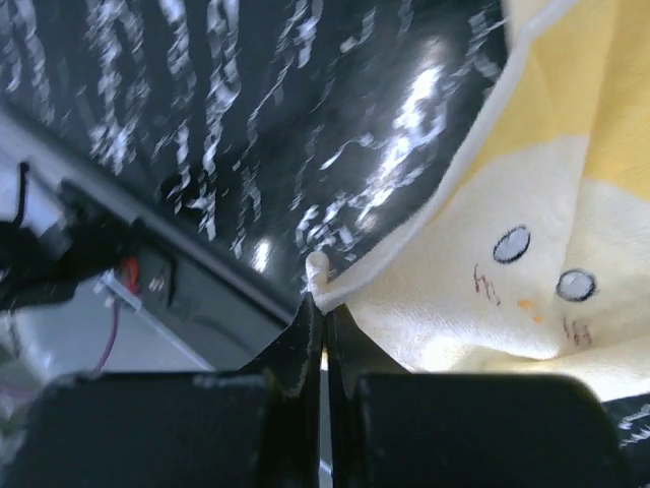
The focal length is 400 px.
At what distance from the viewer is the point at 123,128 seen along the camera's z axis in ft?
1.265

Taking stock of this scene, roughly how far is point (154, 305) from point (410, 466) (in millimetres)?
486

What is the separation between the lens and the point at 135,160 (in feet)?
1.288

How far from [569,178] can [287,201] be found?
189 mm

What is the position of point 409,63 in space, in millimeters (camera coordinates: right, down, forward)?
(46, -106, 226)

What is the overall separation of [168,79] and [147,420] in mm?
358

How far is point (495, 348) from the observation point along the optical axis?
8.66 inches

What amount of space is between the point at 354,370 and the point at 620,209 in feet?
0.623

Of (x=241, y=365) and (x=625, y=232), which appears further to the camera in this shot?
(x=241, y=365)

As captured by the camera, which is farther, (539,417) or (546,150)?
(546,150)

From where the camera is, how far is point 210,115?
1.050ft

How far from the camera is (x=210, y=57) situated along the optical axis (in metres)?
0.299

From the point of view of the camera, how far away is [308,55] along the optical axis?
257 mm

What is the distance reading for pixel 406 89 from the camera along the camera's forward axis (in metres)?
0.233

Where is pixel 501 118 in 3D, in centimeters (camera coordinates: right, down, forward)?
(8.5, -6.4, 19.5)

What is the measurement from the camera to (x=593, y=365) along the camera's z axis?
0.719 feet

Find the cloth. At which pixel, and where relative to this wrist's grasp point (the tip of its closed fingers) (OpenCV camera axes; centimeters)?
(528, 203), offset (10.6, -4.3, 5.8)

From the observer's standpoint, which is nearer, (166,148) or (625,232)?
(625,232)
